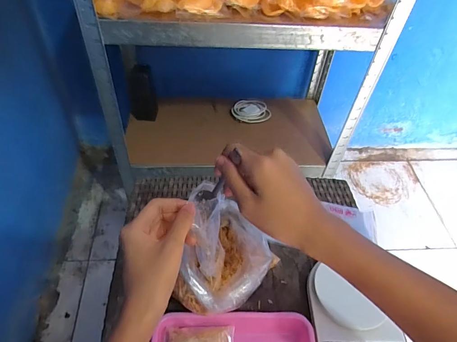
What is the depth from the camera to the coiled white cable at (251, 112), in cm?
100.8
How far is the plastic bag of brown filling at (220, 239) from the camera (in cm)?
44.1
